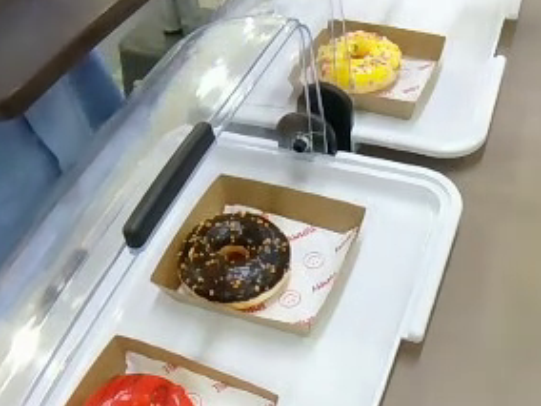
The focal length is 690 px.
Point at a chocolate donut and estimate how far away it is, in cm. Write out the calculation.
Pixel: (235, 262)
Edges: (180, 260), (290, 260)
Span in the image = 290 - 180 = 110 px
Physical span: about 9.0 cm
Depth = focal length * physical span / span in the image = 690 * 9.0 / 110 = 56.5 cm
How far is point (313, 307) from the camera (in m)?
0.54
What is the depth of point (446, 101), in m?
0.71
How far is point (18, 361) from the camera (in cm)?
30.8
